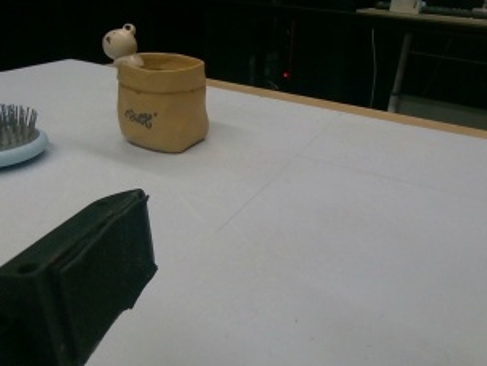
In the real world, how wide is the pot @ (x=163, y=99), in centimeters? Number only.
7.7
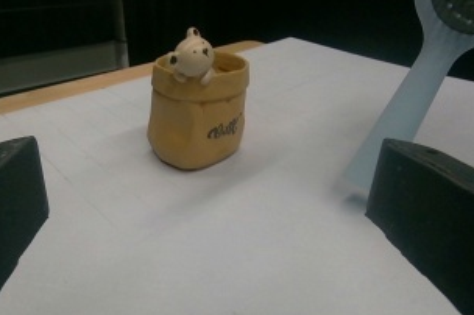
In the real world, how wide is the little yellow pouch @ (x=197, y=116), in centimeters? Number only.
7.4
